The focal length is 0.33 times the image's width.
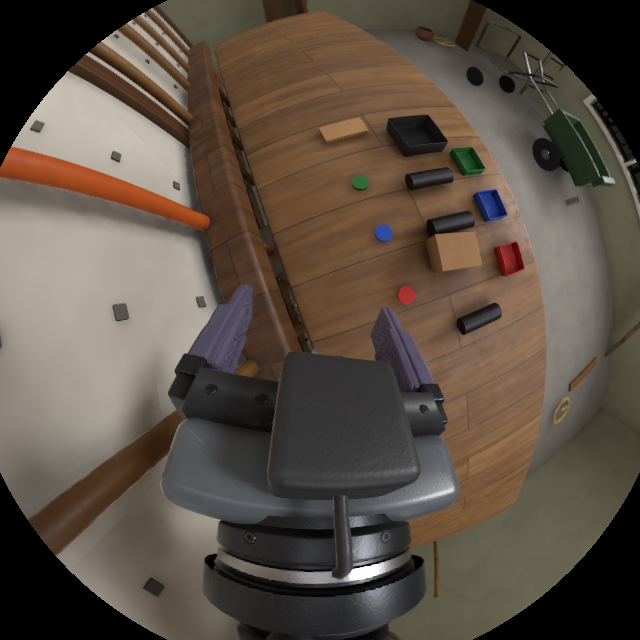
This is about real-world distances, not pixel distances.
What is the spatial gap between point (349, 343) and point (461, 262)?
31.7 cm

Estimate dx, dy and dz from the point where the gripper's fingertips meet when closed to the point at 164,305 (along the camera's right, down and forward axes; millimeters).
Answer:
(-265, -19, 142)

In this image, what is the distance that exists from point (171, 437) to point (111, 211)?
35.5cm

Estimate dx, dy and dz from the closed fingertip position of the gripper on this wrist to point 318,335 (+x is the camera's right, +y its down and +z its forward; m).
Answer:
(0.000, 0.043, 0.344)

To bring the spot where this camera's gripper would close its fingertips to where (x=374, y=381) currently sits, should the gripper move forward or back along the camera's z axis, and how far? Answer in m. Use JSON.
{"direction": "back", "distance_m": 0.106}

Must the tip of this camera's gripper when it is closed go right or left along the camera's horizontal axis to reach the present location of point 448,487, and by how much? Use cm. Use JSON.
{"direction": "right", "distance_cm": 4.4}

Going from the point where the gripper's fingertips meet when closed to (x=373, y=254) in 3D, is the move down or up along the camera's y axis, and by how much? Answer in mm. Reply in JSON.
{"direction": "up", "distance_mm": 143}

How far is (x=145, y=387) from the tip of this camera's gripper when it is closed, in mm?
265

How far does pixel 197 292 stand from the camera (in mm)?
402

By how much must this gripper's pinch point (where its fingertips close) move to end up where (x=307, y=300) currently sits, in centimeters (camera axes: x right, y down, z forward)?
(-2.6, -3.9, 33.6)

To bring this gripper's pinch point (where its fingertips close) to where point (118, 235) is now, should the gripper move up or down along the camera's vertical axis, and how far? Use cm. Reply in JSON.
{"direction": "up", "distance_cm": 12.9}

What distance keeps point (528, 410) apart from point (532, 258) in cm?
51.0

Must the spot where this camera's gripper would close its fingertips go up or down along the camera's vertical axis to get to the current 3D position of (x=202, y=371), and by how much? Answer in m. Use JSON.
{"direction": "down", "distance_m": 0.025}

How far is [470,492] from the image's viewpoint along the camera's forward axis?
0.51 meters

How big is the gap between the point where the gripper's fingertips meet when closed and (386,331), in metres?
0.05

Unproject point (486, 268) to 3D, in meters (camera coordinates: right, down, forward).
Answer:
(0.427, -0.132, 0.420)

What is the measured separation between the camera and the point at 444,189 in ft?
1.34

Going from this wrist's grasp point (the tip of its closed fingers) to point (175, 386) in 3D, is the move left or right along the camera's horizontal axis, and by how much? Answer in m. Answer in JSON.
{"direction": "left", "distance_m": 0.055}

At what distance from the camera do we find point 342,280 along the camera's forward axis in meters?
0.48

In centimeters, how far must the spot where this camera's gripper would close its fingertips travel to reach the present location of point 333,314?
33.4
